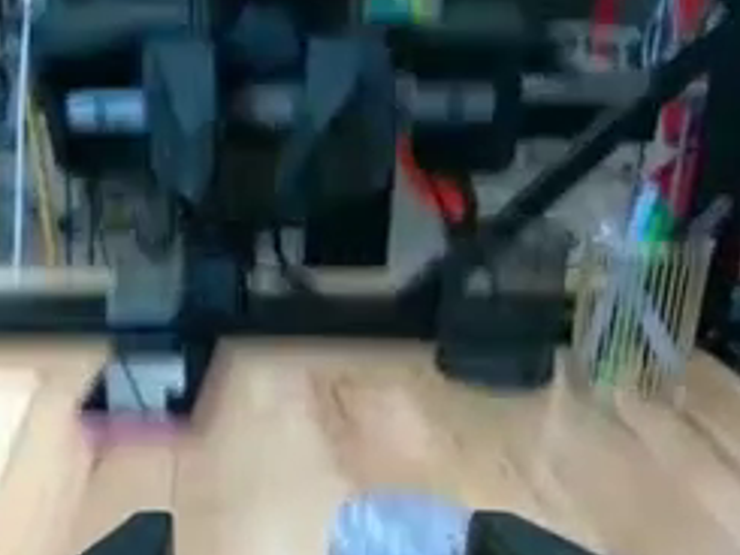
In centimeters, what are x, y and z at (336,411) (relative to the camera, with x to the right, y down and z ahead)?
(-2.2, 8.6, 62.3)

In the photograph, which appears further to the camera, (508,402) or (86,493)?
(508,402)

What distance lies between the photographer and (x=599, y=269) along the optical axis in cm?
68.3

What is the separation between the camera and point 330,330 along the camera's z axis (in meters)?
0.751

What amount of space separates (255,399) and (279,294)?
151 millimetres

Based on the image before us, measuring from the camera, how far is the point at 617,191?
74.0 cm

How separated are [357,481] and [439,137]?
0.717 feet

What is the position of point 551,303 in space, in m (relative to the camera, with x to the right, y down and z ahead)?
(0.123, 0.020, 0.707)

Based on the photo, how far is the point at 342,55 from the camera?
374 millimetres

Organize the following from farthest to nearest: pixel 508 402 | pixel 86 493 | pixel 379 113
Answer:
1. pixel 508 402
2. pixel 86 493
3. pixel 379 113

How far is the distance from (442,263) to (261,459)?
23.0 centimetres

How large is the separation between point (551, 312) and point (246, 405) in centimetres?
22.7

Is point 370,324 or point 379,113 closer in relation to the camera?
point 379,113

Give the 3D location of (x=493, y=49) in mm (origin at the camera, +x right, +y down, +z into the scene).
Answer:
(44, -83, 381)

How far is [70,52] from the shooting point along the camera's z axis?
1.259 feet

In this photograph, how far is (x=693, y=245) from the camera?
2.240 ft

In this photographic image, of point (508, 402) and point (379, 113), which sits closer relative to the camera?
point (379, 113)

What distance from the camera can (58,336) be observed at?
0.731 meters

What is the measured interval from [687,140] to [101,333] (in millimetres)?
453

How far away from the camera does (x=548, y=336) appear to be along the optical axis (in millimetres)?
705

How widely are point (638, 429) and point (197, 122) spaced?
0.390 meters

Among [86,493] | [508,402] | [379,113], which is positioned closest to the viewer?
[379,113]

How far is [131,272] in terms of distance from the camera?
80.5 cm
